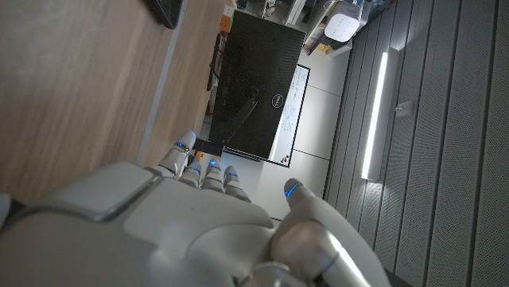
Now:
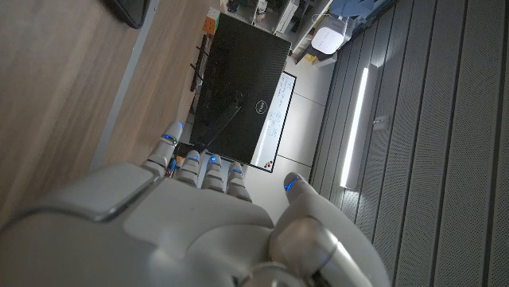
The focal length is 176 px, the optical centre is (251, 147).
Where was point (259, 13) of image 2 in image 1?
[269, 6]
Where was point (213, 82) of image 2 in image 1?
[229, 79]
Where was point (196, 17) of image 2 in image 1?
[215, 17]
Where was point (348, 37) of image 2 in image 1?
[364, 22]
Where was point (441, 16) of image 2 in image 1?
out of view
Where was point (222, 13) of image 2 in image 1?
[235, 10]
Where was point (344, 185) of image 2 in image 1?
[366, 176]
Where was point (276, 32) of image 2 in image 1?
[287, 24]
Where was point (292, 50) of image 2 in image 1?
[304, 41]
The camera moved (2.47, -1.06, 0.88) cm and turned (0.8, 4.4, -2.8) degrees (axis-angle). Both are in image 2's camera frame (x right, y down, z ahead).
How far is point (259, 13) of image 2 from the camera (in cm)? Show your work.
Match in image 1: (269, 6)
Lens distortion: small, but non-square pixels can throw off triangulation
Depth ≈ 182.4 cm
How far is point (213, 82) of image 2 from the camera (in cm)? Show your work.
Match in image 1: (229, 79)
Lens distortion: small, but non-square pixels can throw off triangulation
Depth ≈ 86.4 cm
